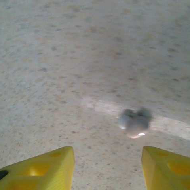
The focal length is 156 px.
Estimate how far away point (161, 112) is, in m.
0.123
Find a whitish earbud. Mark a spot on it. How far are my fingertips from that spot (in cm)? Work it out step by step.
Where the fingertips would meet: at (107, 154), depth ≈ 9.3 cm
Whitish earbud: at (136, 120), depth ≈ 13.2 cm
Forward = object depth - fingertip depth = 13.2 - 9.3 = 3.9 cm
Right of the fingertips ≈ 2.5 cm
Down from the fingertips ≈ -1.4 cm
Distance = √(forward² + right² + down²) = √(3.9² + 2.5² + (-1.4)²) = 4.8 cm
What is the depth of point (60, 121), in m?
0.175
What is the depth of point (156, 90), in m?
0.119
